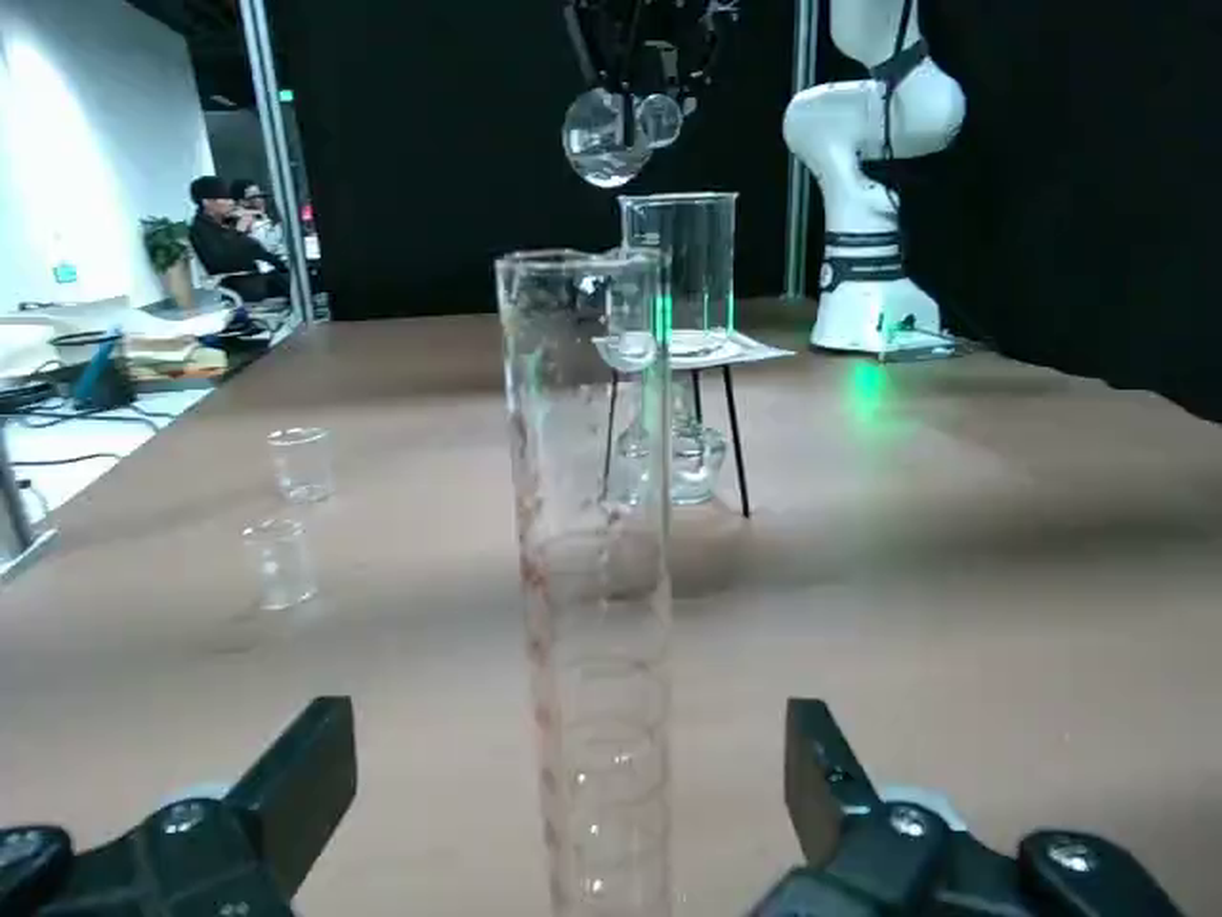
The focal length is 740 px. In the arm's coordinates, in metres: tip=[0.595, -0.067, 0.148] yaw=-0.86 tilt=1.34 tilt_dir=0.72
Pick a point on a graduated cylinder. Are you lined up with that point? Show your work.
Graduated cylinder: pixel (589, 574)
Going straight down, the gripper lands at: (575, 709)
Gap right in the image ≈ 0.006 m
Gap up in the image ≈ -0.008 m, ignoring height (the point only appears above the landing spot because of the viewpoint)
Image right, in the arm's axes = (cos(yaw), sin(yaw)) = (cos(-0.86), sin(-0.86)) = (0.652, -0.758)
Image up, in the arm's axes = (-sin(yaw), cos(yaw)) = (0.758, 0.652)
Move = gap right × image right + gap up × image up = 0.006 × (0.652, -0.758) + (-0.008) × (0.758, 0.652) = (-0.002, -0.010) m
Goal = tip + move = (0.595, -0.067) + (-0.002, -0.010) = (0.593, -0.077) m
Distance to move = √((-0.002)² + (-0.010)²) = 0.010 m
Lined up (within 0.02 m)? 0.010 < 0.02, so yes
